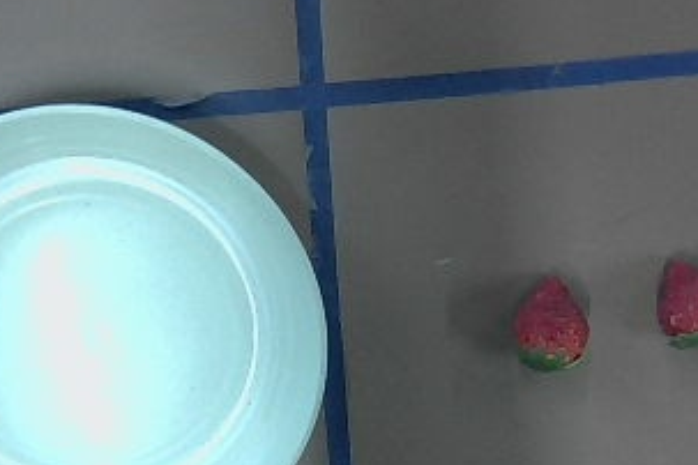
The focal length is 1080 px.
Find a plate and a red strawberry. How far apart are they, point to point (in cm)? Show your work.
Plate: at (79, 334), depth ≈ 45.1 cm
Red strawberry: at (551, 328), depth ≈ 44.0 cm
Offset across the image ≈ 19.5 cm
Depth offset = 45.1 - 44.0 = 1.1 cm
Total distance = √(offset across the image² + depth offset²) = √(19.5² + 1.1²) = 19.5 cm
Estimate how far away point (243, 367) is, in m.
0.455
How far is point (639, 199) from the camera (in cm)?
45.5
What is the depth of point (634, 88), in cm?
44.3
